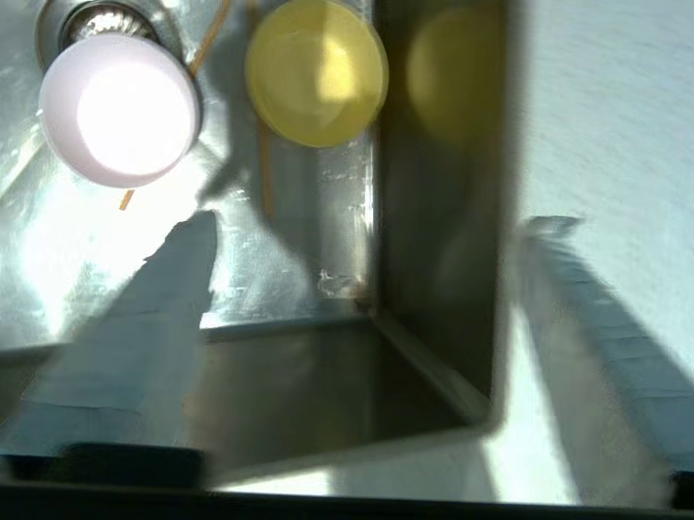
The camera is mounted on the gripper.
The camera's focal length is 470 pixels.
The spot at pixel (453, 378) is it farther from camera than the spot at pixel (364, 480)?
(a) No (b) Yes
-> (b)
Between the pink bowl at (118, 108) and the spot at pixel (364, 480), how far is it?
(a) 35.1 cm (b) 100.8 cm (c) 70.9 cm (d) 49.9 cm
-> (a)
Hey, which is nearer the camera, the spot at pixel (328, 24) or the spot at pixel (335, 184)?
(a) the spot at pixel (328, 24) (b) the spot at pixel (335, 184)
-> (a)
